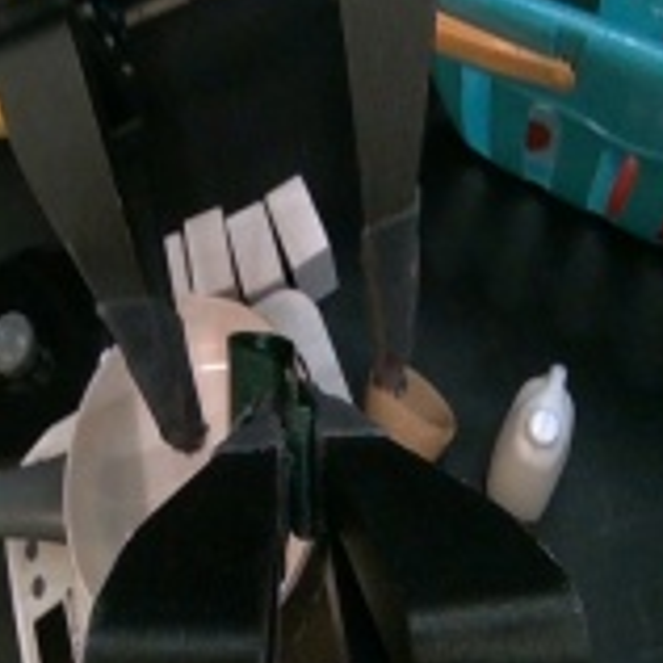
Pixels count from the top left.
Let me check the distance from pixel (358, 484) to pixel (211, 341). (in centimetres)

I get 20.4 centimetres.

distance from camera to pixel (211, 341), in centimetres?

Approximately 29.6 centimetres.

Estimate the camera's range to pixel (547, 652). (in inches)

The depth is 2.9 inches.

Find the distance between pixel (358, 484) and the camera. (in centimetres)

That's 10.1 centimetres.

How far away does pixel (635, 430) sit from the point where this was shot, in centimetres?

I'd estimate 31.0 centimetres.

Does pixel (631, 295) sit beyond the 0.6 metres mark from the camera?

nope

